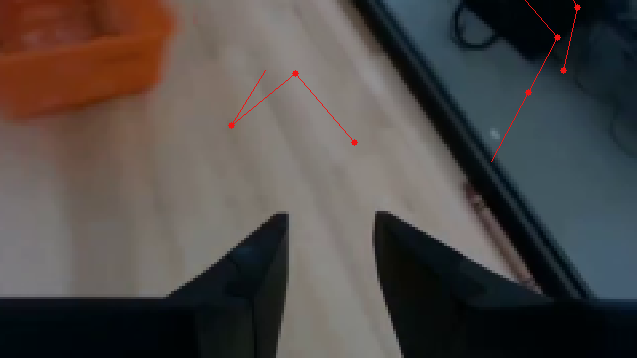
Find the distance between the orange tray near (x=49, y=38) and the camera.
about 23.2 centimeters

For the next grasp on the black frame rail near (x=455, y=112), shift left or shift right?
right

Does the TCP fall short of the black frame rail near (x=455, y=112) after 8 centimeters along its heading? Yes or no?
yes

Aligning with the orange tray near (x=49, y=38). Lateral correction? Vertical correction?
18.1 centimeters left and 5.6 centimeters up

